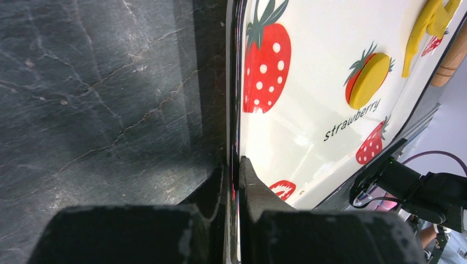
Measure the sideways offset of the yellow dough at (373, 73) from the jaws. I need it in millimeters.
123 to the right
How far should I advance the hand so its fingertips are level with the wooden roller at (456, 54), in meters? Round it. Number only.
0.21
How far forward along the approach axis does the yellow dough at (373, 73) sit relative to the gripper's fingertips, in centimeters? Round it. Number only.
9
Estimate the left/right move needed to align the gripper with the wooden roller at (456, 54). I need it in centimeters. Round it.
30 to the right
